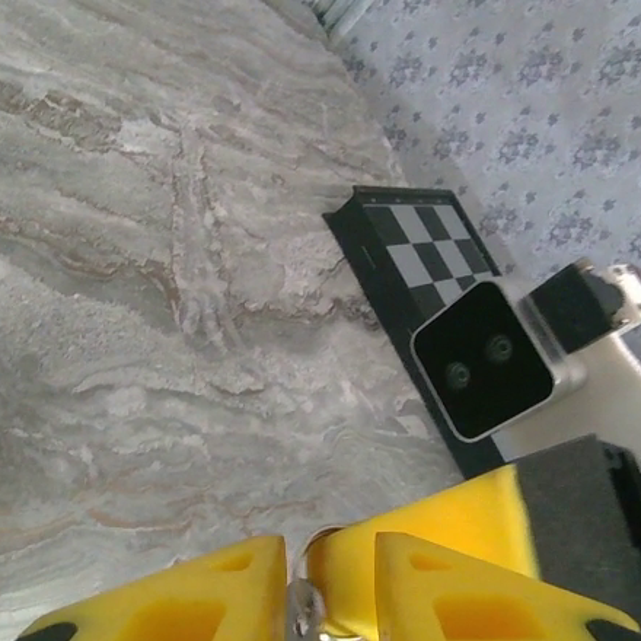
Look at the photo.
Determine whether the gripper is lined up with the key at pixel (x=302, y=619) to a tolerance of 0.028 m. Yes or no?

Yes

